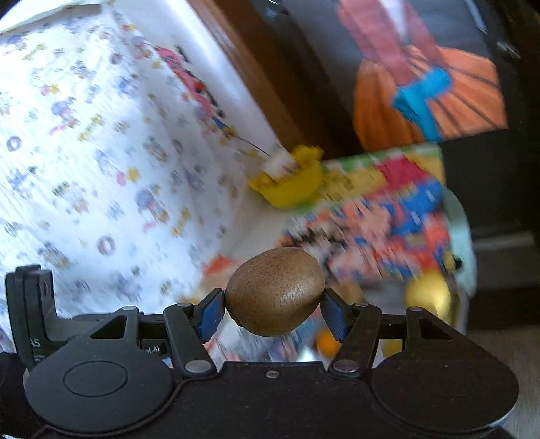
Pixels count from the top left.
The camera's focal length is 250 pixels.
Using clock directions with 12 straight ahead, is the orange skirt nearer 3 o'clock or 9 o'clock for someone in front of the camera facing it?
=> 9 o'clock
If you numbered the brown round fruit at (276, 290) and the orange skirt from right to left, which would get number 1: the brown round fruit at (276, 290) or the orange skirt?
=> the orange skirt
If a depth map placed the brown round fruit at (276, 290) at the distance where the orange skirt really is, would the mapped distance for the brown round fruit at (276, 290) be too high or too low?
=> too high
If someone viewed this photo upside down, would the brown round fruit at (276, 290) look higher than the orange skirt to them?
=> yes
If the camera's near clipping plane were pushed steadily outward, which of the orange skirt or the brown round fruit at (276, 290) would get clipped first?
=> the brown round fruit
